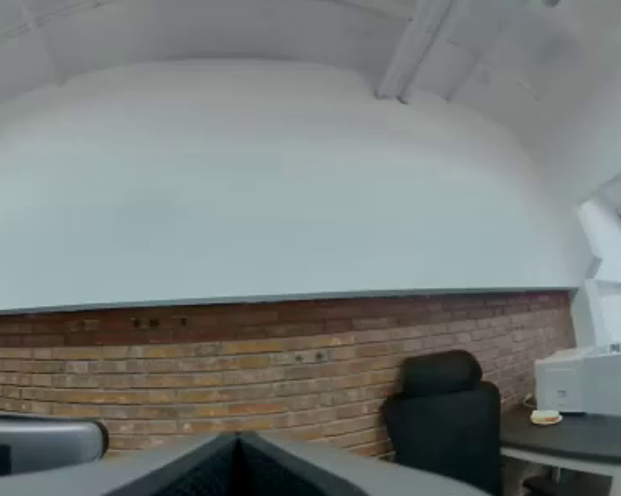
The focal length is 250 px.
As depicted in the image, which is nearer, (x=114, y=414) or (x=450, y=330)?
(x=114, y=414)

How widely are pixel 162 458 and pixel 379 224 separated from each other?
1.16 metres

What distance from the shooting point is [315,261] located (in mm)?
959

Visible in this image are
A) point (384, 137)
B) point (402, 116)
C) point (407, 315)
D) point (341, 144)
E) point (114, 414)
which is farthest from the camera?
point (402, 116)

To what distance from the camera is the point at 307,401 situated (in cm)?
84.0

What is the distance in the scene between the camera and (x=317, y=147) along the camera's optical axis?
1.27 meters

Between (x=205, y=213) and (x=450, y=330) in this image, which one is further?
(x=450, y=330)

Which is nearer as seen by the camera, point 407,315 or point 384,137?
point 407,315

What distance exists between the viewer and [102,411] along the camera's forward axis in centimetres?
56.3

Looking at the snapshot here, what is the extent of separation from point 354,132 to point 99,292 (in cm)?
145.9

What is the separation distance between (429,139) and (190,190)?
152.1 centimetres

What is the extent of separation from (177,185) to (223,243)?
0.33 meters

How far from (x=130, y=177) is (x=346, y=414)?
4.351 feet

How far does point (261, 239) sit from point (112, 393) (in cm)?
82.7

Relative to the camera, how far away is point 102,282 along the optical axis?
26.30 inches

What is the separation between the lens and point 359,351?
1.00 meters

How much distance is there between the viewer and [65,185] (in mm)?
768

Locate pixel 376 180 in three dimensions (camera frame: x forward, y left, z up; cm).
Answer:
(128.0, -32.4, 33.0)

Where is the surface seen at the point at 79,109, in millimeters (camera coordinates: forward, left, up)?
(965, 1158, 865)

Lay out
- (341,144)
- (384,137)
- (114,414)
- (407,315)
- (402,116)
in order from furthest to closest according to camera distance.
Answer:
(402,116)
(384,137)
(341,144)
(407,315)
(114,414)

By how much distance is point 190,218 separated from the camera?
879 millimetres

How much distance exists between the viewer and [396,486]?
5.2 centimetres

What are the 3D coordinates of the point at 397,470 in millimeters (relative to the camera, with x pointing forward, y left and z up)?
(63, -34, -69)
